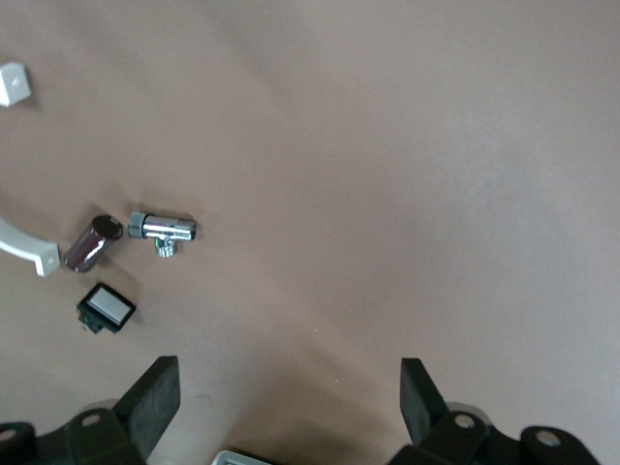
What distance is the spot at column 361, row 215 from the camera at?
Approximately 13.2 in.
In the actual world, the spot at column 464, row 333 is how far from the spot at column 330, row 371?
Approximately 6.3 in.
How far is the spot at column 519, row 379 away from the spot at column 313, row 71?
Approximately 15.7 in.
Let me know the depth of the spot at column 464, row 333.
Approximately 15.6 in.
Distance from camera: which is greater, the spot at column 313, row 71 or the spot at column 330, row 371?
The spot at column 330, row 371.
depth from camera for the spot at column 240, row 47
Approximately 10.8 in.
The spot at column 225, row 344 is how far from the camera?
Approximately 17.3 in.
